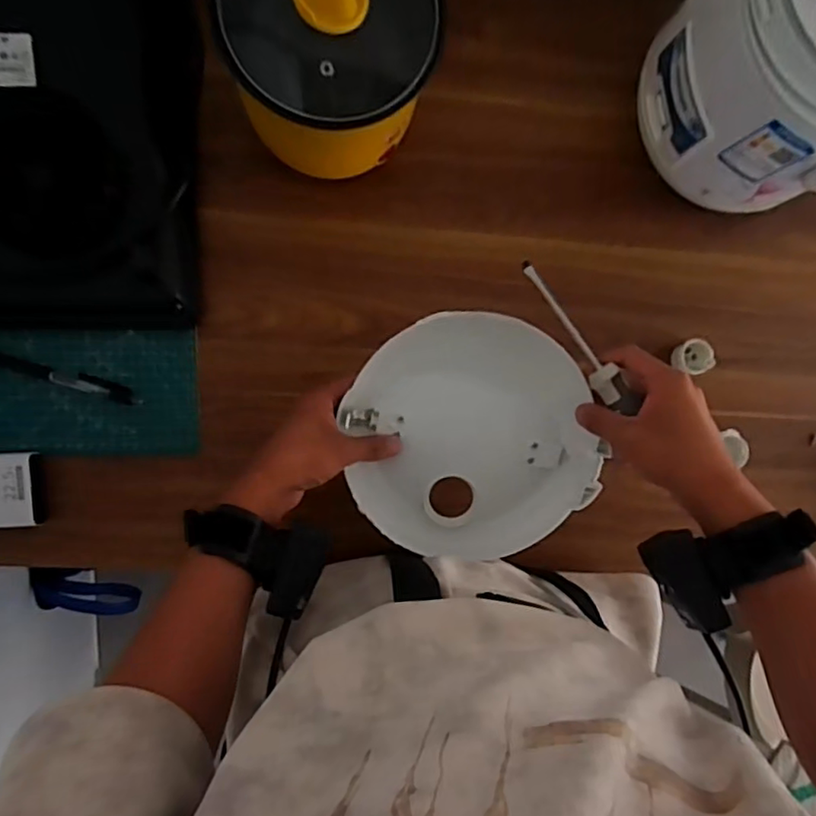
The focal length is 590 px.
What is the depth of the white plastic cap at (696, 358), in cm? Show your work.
Edges: (670, 358), (716, 358)
Real size ≈ 4.8 cm
Size in the image = 716 - 670 = 46 px
Distance = focal length * real size / size in the image = 590 * 4.8 / 46 = 61.6 cm
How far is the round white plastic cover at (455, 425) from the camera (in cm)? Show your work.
Edges: (344, 470), (602, 470)
Real size ≈ 21.9 cm
Size in the image = 602 - 344 = 258 px
Distance = focal length * real size / size in the image = 590 * 21.9 / 258 = 50.1 cm
